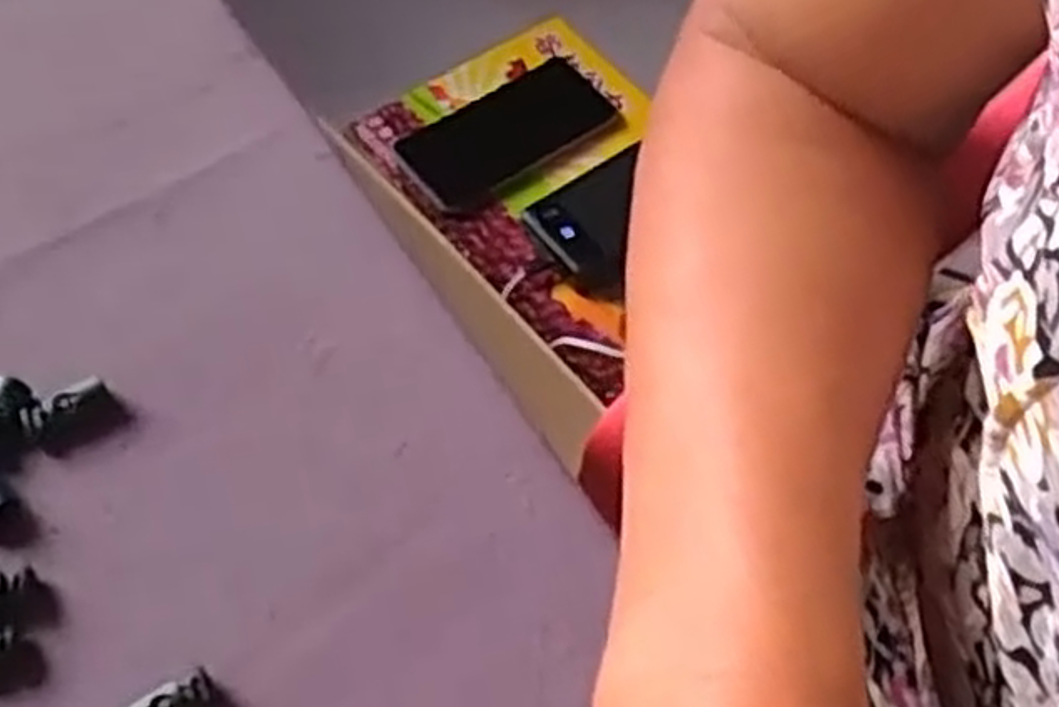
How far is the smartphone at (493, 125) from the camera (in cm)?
90.6
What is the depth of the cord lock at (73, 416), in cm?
30.5
